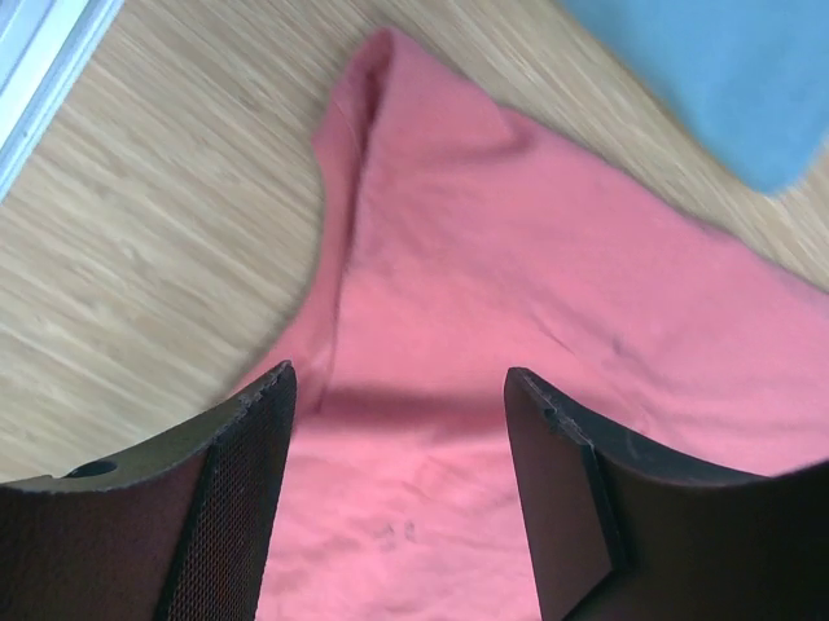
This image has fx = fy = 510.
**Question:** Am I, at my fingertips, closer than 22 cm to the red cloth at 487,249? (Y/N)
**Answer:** Y

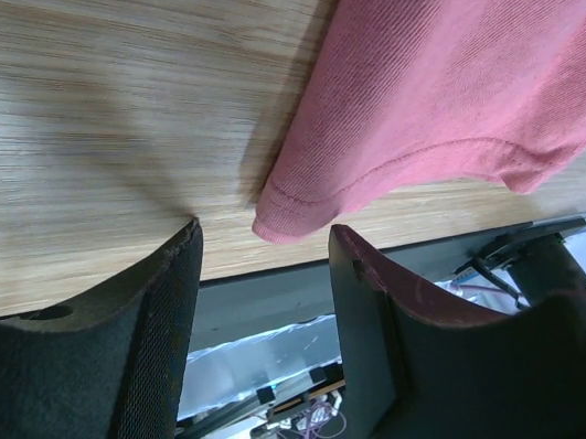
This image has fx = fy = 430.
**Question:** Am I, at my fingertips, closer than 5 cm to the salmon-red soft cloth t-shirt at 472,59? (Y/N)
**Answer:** N

